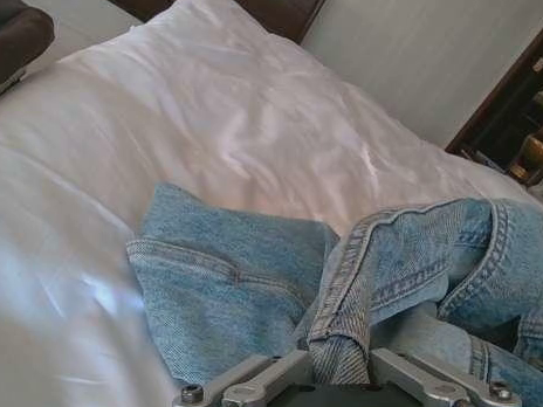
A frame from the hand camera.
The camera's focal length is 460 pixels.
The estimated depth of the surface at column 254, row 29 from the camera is 134 cm.
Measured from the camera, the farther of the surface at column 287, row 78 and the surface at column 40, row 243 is the surface at column 287, row 78.
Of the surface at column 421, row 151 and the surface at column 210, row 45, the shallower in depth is the surface at column 210, row 45.
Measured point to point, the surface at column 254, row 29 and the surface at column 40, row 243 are 120 cm apart.
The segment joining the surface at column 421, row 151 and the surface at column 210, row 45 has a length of 80 cm.
